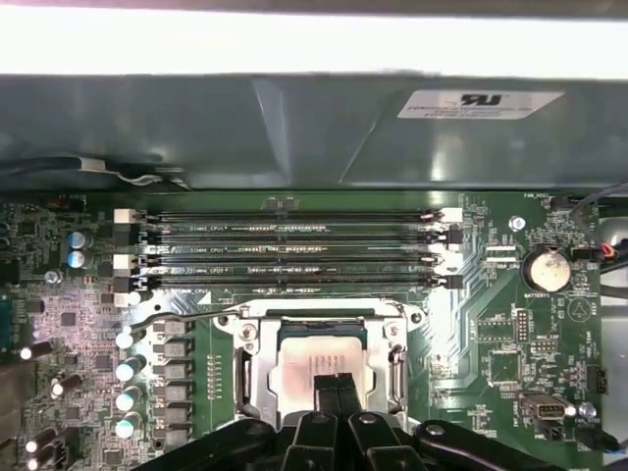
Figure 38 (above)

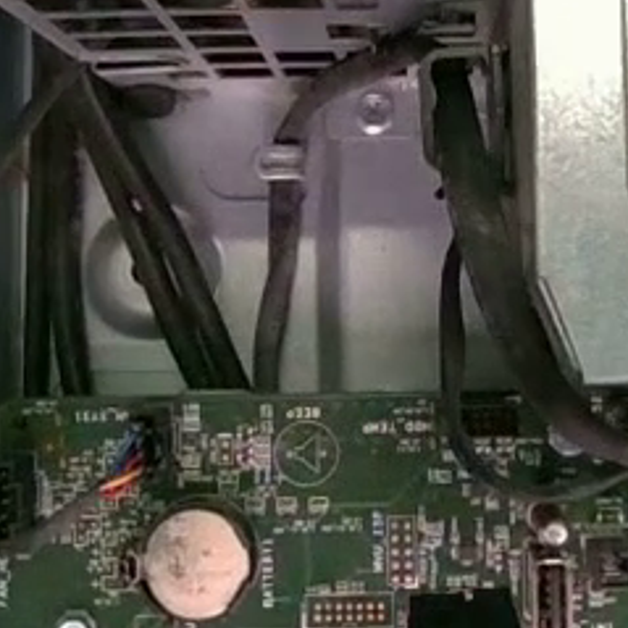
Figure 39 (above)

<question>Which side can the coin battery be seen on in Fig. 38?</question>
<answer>right</answer>
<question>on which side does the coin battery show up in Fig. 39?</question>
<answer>left</answer>
